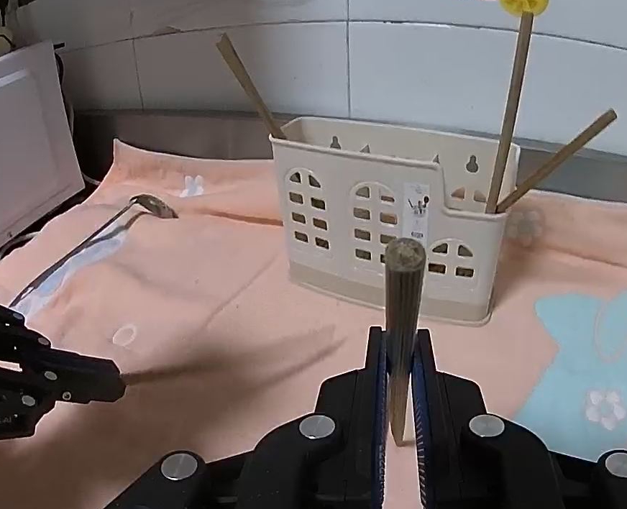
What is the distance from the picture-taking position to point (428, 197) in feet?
1.009

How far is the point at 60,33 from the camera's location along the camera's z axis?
60.4 centimetres

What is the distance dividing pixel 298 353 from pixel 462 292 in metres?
0.143

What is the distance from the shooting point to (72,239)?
1.631ft

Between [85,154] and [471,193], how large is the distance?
2.078 ft

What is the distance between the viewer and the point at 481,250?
12.47 inches

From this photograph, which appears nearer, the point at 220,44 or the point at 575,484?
the point at 575,484

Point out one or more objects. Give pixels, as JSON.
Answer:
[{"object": "holder", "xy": [395, 231]}]

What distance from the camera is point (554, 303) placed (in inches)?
14.34

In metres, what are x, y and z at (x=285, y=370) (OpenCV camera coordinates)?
(-0.024, 0.090, 0.338)

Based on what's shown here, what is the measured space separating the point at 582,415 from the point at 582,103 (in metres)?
0.289

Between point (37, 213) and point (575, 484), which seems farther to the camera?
point (37, 213)

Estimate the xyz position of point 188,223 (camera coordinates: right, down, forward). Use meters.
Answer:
(-0.154, -0.036, 0.523)

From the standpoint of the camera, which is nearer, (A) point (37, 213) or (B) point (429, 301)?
(B) point (429, 301)

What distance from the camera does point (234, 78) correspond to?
512 millimetres

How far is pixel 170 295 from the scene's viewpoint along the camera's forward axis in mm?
423

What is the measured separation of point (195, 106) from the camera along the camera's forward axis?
56.0 centimetres

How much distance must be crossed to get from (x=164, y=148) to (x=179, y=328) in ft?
1.005
